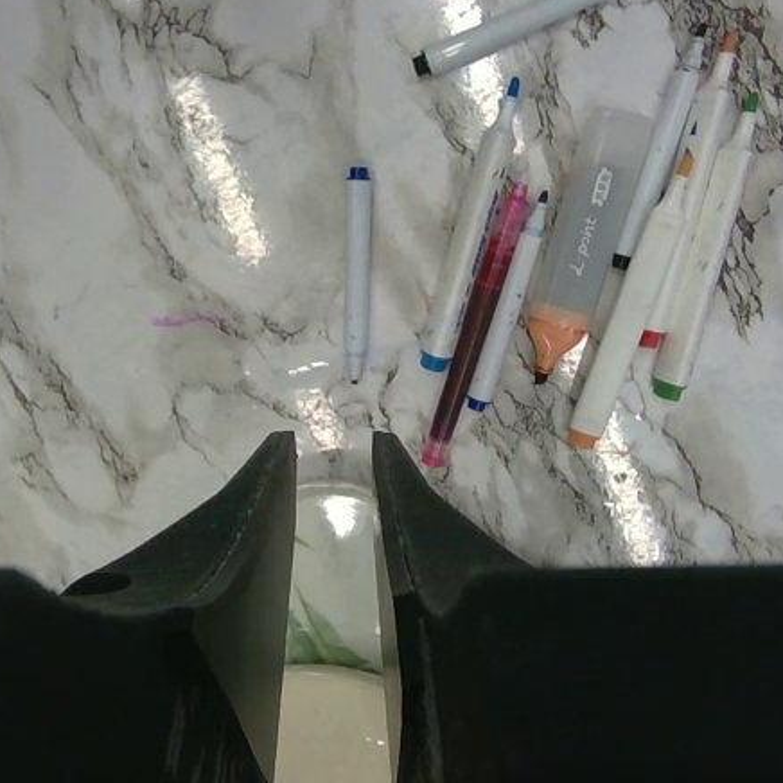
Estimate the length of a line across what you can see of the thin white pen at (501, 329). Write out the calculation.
Actual span ~ 8.8 cm
Edges: (475, 410), (548, 191)
Span in pixels = sqrt((548 - 475)**2 + (410 - 191)**2) = 231 px
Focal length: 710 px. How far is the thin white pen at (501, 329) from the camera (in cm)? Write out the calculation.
Depth = focal length * actual span / span in pixels = 710 * 8.8 / 231 = 27.0 cm
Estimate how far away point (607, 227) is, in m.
0.252
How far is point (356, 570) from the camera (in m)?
0.303
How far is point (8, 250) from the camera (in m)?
0.303
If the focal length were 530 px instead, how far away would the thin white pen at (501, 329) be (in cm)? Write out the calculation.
Depth = focal length * actual span / span in pixels = 530 * 8.8 / 231 = 20.2 cm
